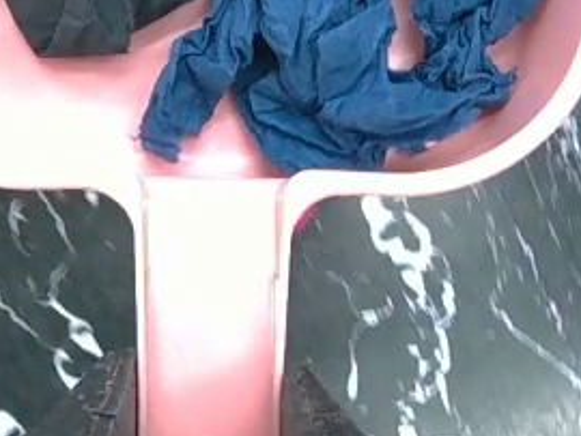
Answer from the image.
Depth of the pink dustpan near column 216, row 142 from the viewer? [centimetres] around 18.0 cm
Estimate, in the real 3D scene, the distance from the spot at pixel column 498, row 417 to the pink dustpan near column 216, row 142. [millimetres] around 269 mm
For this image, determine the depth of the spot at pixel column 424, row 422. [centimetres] around 39.8 cm
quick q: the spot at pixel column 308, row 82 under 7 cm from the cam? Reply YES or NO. NO
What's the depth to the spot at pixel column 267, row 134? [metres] around 0.176 m
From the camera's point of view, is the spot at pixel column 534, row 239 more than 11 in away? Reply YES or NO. YES
